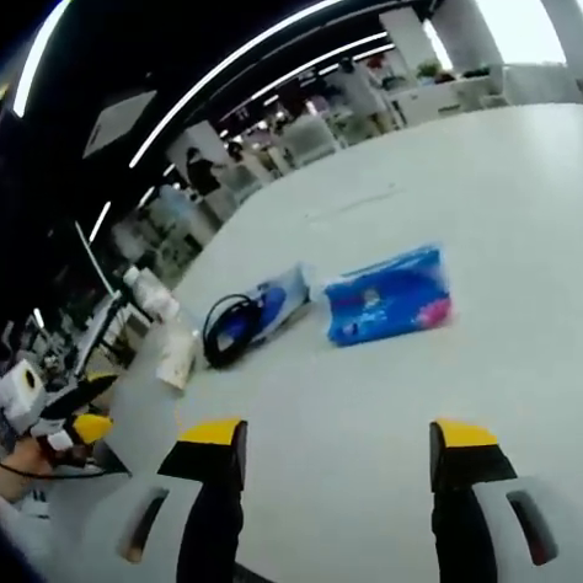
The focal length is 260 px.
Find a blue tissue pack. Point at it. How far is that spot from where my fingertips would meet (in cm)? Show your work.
Where the fingertips would meet: pixel (353, 405), depth: about 12.8 cm
Blue tissue pack: pixel (395, 297), depth: about 26.3 cm
Ahead = object depth - fingertip depth = 26.3 - 12.8 = 13.5 cm
Right of the fingertips: about 5.4 cm
Down from the fingertips: about -5.8 cm
Straight-line distance = sqrt(ahead^2 + right^2 + down^2) = sqrt(13.5^2 + 5.4^2 + (-5.8)^2) = 15.7 cm
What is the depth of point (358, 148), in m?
0.86
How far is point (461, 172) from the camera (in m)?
0.39
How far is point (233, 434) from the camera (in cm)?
8.0
